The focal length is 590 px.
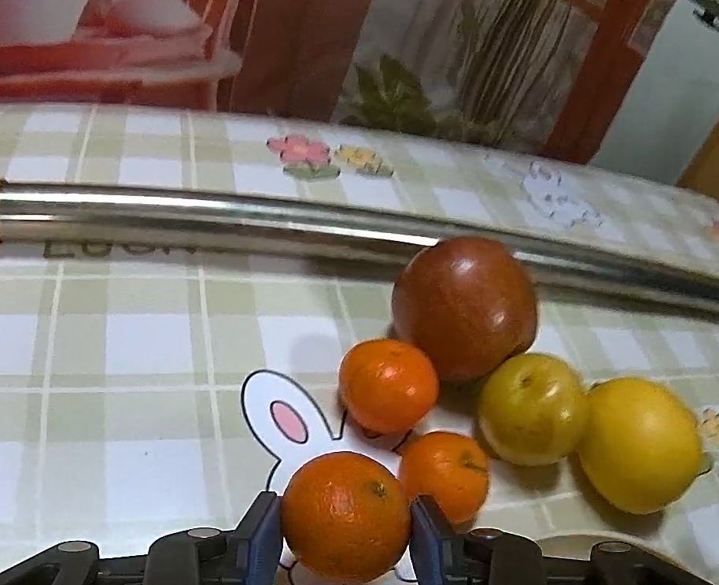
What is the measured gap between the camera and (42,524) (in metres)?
0.16

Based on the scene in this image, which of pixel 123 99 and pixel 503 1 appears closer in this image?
pixel 123 99

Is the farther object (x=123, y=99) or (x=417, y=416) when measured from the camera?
(x=123, y=99)

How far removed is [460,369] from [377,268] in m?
0.08

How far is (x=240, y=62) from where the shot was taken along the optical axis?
1.776ft

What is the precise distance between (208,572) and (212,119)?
33.3 centimetres

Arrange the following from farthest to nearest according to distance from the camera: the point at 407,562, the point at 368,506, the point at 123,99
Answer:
the point at 123,99 > the point at 407,562 > the point at 368,506

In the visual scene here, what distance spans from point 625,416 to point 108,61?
1.661 ft

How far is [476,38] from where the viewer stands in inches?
23.30

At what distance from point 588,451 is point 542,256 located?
124mm

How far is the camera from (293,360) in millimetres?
242

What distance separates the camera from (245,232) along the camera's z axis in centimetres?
26.5

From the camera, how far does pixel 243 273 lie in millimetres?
269

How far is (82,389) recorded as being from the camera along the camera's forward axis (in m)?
0.20

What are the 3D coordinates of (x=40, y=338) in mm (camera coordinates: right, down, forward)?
(-127, 15, 209)

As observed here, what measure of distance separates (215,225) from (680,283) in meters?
0.30

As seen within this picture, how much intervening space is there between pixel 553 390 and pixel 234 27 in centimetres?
45.5

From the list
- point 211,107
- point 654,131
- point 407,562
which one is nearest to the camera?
point 407,562

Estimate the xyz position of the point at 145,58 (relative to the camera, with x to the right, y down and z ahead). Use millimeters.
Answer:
(-197, -224, 496)

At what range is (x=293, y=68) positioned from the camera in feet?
1.85

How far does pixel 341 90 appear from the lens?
23.59 inches

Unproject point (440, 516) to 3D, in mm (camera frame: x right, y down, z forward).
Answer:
(19, 50, 125)

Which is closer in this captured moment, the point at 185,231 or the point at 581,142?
the point at 185,231
